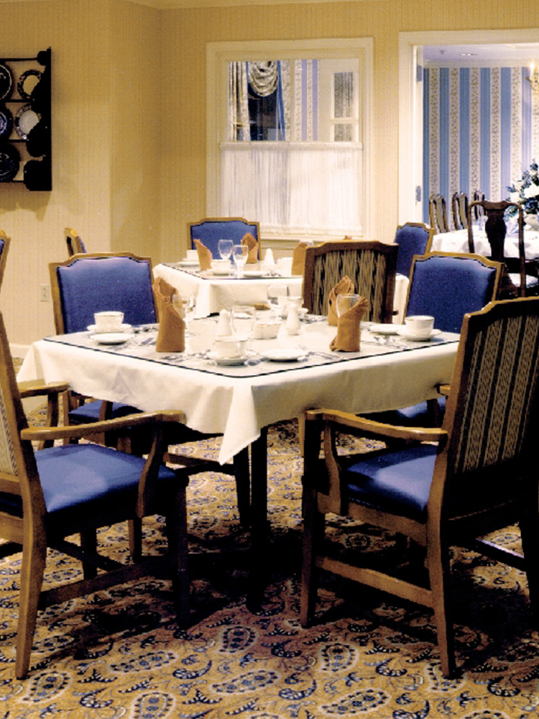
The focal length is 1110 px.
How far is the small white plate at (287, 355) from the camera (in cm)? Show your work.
Edges: (261, 355), (307, 354)
Real span ≈ 13.4 cm
Span in the image = √((307 - 261)² + (355 - 354)²) = 46 px
Distance = focal length · real span / span in the image = 1110 · 13.4 / 46 = 323.3 cm
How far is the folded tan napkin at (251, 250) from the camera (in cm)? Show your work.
Edges: (247, 233), (255, 263)
Real span ≈ 17.8 cm
Span in the image = √((255 - 247)² + (263 - 233)²) = 31 px
Distance = focal length · real span / span in the image = 1110 · 17.8 / 31 = 637.4 cm
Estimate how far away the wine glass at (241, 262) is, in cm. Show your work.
Edges: (242, 244), (237, 276)
Real span ≈ 18.6 cm
Span in the image = √((242 - 237)² + (276 - 244)²) = 32 px
Distance = focal length · real span / span in the image = 1110 · 18.6 / 32 = 645.2 cm
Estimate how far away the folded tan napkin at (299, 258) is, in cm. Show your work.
Edges: (301, 240), (297, 275)
Real span ≈ 18.6 cm
Span in the image = √((301 - 297)² + (275 - 240)²) = 35 px
Distance = focal length · real span / span in the image = 1110 · 18.6 / 35 = 589.9 cm
